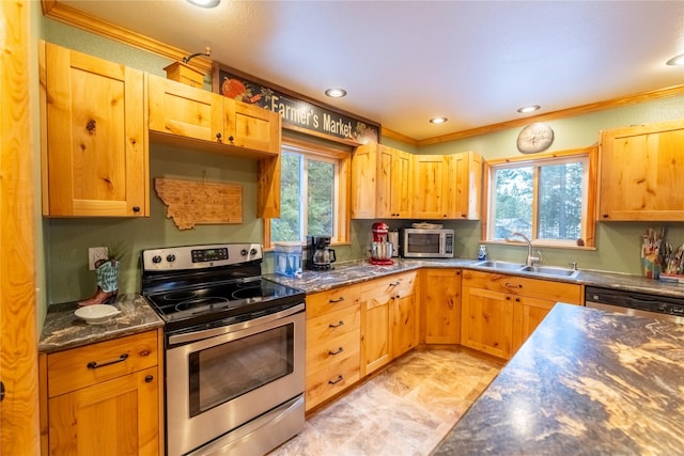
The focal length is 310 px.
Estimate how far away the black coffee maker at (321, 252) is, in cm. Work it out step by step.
Edges: (321, 235), (321, 270)
Physical size ≈ 31.2 cm
Apparent size = 270 − 235 = 35 px
Distance from the camera = focal length × physical size / apparent size = 310 × 31.2 / 35 = 276.3 cm
